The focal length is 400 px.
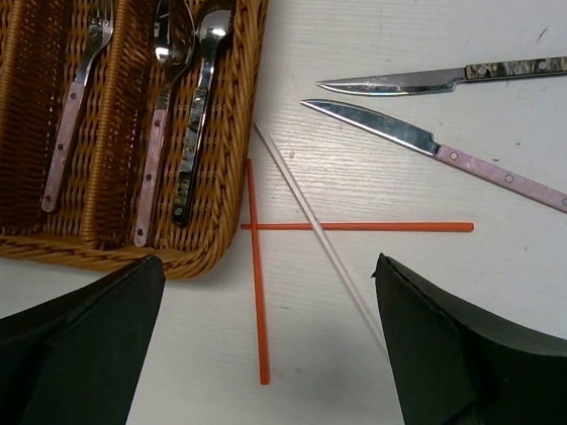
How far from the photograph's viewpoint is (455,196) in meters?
0.319

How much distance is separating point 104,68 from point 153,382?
0.280 m

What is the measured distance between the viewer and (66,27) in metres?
0.357

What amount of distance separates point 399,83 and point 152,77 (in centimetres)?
21.1

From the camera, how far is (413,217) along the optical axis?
0.322m

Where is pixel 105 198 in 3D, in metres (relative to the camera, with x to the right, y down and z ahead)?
(-0.137, -0.011, 0.305)

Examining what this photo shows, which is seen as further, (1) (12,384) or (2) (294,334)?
(2) (294,334)

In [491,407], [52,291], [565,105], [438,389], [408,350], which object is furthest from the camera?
[52,291]

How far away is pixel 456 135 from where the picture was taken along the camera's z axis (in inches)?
12.69

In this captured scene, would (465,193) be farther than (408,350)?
Yes

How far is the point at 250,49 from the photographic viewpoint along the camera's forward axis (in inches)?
11.22

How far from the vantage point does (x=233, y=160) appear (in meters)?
0.280

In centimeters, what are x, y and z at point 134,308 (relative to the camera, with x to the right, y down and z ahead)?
(-4.6, 2.9, 12.1)

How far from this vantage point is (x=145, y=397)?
1.109 ft

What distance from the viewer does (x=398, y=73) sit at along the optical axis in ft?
1.086

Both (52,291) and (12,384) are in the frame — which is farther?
(52,291)

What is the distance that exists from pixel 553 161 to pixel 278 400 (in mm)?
295

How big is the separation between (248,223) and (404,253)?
132 millimetres

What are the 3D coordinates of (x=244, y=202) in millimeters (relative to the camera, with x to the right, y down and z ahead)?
(-34, -9, 340)

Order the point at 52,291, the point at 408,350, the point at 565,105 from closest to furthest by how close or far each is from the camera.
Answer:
the point at 408,350 < the point at 565,105 < the point at 52,291

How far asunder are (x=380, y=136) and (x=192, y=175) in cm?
15.9

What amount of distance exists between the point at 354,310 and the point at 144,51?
10.96 inches

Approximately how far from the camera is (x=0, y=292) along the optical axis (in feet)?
1.179
